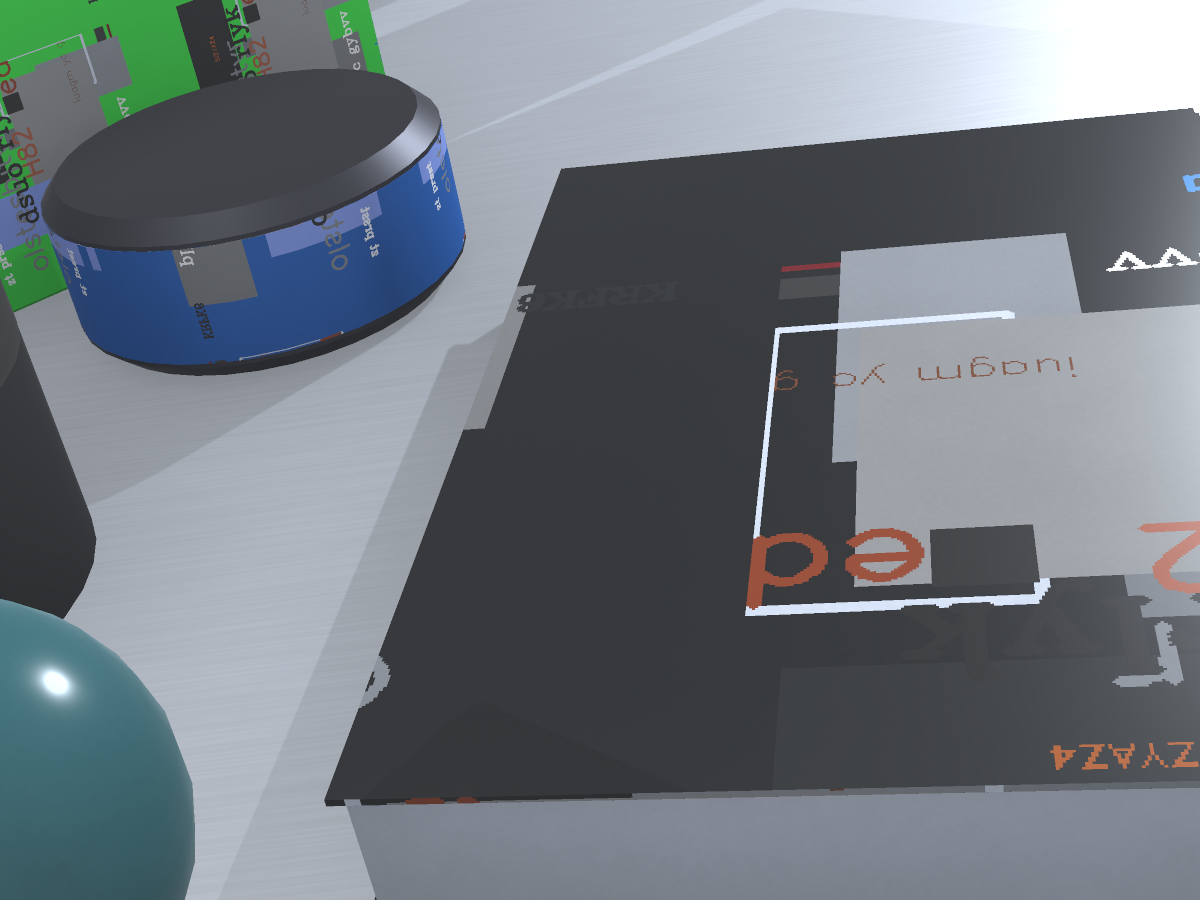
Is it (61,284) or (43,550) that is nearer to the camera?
(43,550)

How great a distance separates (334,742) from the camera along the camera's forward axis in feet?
0.809

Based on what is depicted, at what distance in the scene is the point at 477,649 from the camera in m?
0.223

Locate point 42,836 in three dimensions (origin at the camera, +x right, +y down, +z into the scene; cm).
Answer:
(-5.7, 4.0, 17.7)

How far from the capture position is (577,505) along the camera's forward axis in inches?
9.73

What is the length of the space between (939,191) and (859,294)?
4.0 centimetres

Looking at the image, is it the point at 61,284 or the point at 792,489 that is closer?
the point at 792,489

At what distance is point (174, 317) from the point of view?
33.8 centimetres

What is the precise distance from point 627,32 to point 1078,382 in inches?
10.42

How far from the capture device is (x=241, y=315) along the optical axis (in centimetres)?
33.7

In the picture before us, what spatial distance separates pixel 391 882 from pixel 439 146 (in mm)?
186

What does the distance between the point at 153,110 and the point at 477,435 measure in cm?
16.0

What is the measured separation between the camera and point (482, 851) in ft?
0.679

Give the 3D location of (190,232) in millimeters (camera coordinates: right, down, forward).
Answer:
(-78, -41, 329)

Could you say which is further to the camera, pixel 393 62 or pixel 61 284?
pixel 393 62

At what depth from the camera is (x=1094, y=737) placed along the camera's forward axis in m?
0.191

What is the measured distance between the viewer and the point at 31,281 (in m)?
0.391

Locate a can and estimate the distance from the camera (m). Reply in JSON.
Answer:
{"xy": [256, 221], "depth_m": 0.329}
